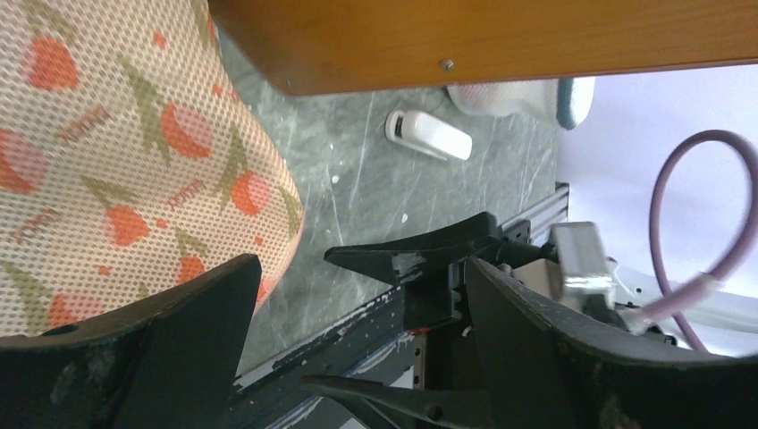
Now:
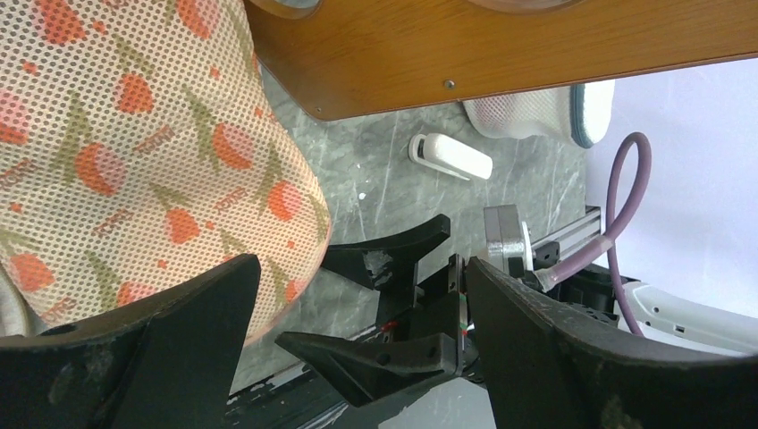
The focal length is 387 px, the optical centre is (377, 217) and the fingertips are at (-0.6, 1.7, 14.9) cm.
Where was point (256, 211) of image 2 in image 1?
[218, 206]
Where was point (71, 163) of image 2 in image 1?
out of view
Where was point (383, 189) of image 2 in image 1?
[358, 170]
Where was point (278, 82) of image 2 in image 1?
[239, 49]
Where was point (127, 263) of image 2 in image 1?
[58, 272]
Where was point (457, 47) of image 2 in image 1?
[460, 23]
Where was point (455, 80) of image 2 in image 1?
[454, 61]
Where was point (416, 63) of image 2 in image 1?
[410, 37]
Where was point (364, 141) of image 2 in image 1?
[337, 119]
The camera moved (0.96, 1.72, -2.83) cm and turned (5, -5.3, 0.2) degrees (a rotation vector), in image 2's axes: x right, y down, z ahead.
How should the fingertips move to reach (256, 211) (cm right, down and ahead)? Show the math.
Match in image 1: (218, 206)
Lens distortion: small
Corrected for the turn = (218, 206) rotated by (-5, 5.3, -0.2) degrees = (258, 240)
Disparity in y = 240 - 211 = 29 px
Pixels from centre = 240 - 217 = 23 px
Depth = (focal length * move down - pixels from centre * move ahead) / disparity = (387 * 1.72 - 23 * (-2.83)) / 29 = (665.64 - (-65.09)) / 29 = 730.73 / 29 = 25.2 cm
Right of the camera = (x - centre x) * depth / focal length = (256 - 377) * 25.2 / 387 = -7.9 cm
Down from the camera = (y - centre y) * depth / focal length = (211 - 217) * 25.2 / 387 = -0.4 cm
From the fingertips = (right, down, depth) - fingertips = (-7.9, -0.4, 25.2) - (-0.6, 1.7, 14.9) = (-7.3, -2.1, 10.3) cm
Would the fingertips close on that exact spot? no
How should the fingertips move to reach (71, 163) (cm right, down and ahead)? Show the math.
Match in image 1: out of view, so can't triangulate
Estimated depth ~ 19.4 cm
Right of the camera ~ -15.6 cm
Down from the camera ~ -2.7 cm
From the fingertips = (right, down, depth) - fingertips = (-15.6, -2.7, 19.4) - (-0.6, 1.7, 14.9) = (-15.0, -4.4, 4.5) cm
Would the fingertips close on that exact spot? no
